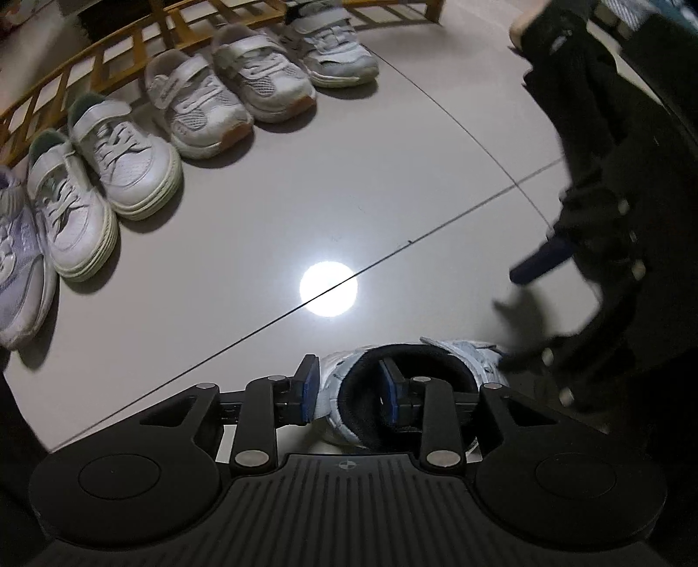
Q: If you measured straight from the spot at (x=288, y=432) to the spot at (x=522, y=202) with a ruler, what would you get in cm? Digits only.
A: 28.3
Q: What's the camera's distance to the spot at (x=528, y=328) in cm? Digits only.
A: 23.3
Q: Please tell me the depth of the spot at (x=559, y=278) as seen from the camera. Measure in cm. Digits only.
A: 24.9
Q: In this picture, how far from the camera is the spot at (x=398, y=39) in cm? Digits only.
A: 36.2
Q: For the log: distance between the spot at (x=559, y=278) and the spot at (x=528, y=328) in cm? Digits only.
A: 6.3
